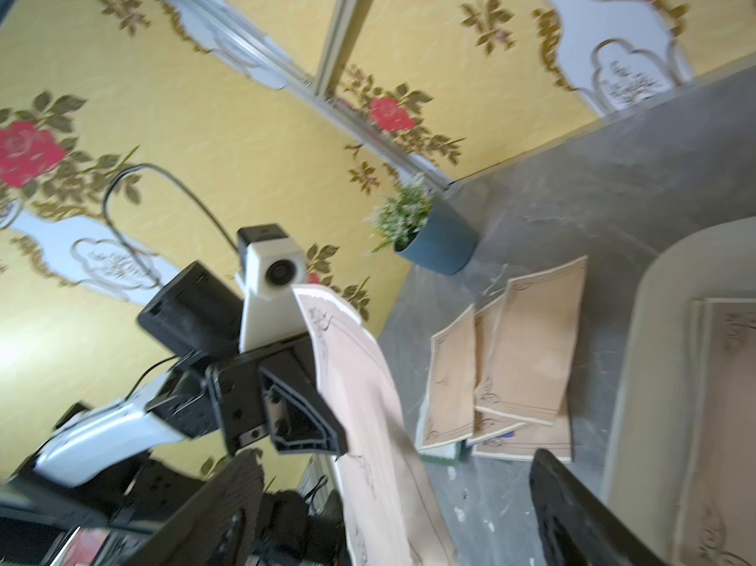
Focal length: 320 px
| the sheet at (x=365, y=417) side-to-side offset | Left: 1.1 centimeters |
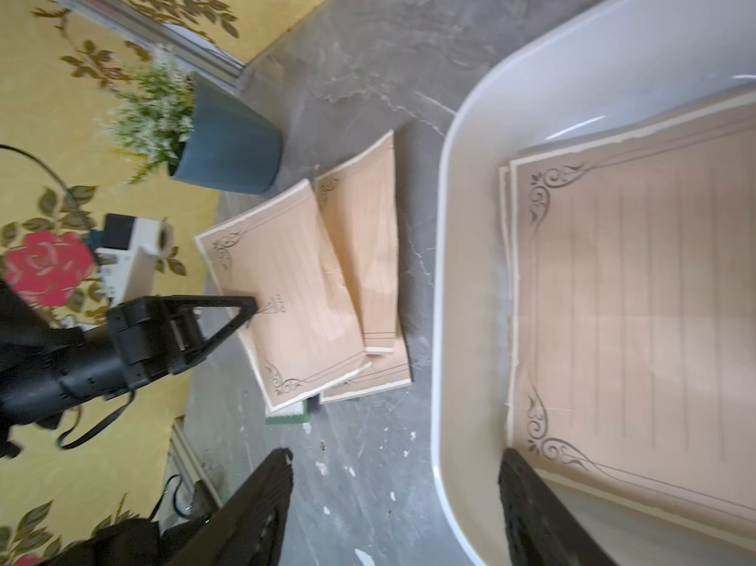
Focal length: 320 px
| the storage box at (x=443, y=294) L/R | Right |
